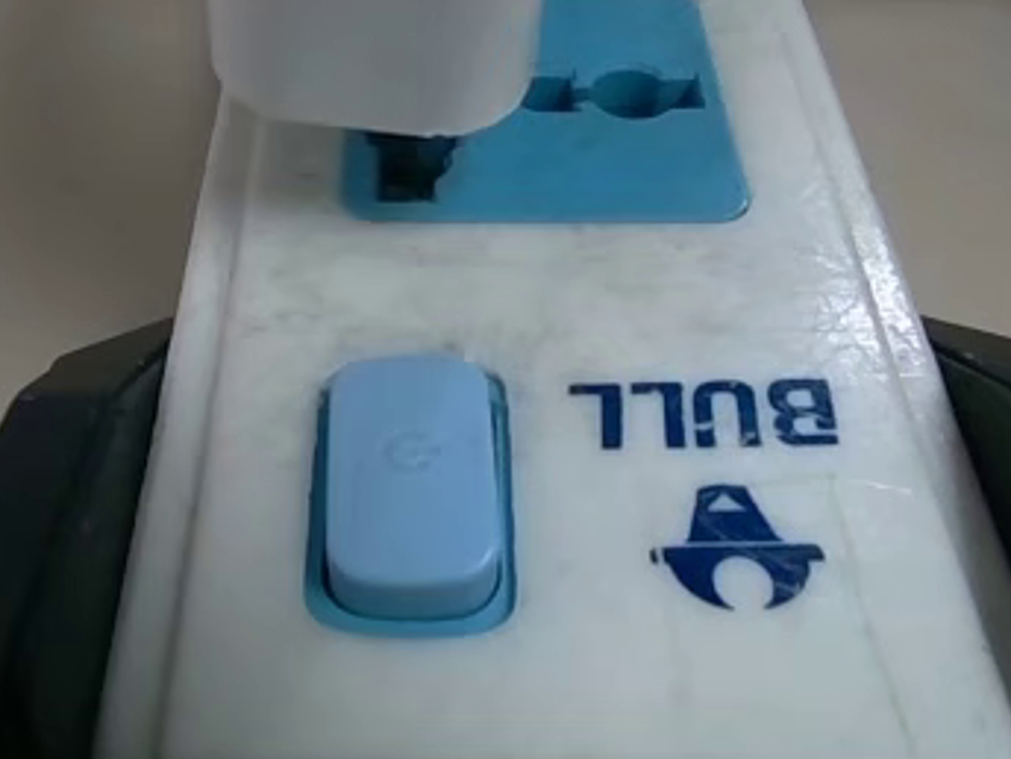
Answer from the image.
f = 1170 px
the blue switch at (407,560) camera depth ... 6.9 centimetres
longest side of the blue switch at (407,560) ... 1.9 centimetres
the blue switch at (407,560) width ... 1.2 centimetres
